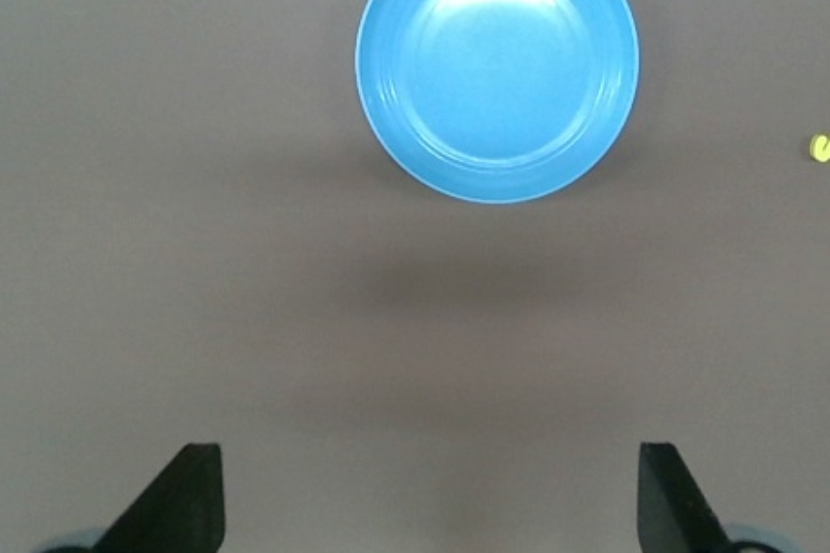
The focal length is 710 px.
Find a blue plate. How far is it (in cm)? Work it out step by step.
Position in the image: (497, 51)
Endpoints: (355, 60), (637, 60)
Apparent span = 637 - 355 = 282 px
Real span ≈ 19.7 cm
Depth = focal length * real span / apparent span = 710 * 19.7 / 282 = 49.6 cm
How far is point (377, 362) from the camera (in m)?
0.575
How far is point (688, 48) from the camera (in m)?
0.514
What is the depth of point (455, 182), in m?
0.520
